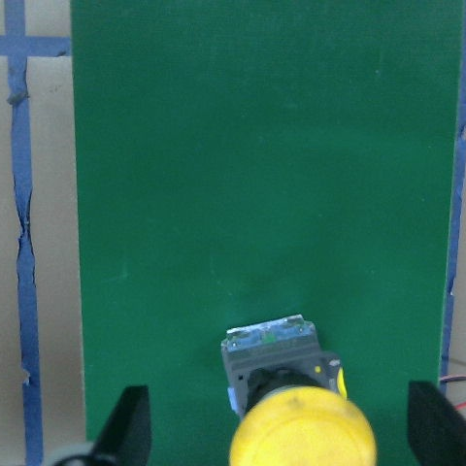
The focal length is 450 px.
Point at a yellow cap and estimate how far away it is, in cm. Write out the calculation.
Location: (306, 426)
Endpoints: (240, 426), (369, 426)
Span in pixels = 369 − 240 = 129 px
Real span ≈ 4.2 cm
Distance from the camera = focal length × real span / span in pixels = 450 × 4.2 / 129 = 14.7 cm
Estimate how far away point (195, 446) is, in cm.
18.9
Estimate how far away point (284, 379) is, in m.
0.160
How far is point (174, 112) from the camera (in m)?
0.171
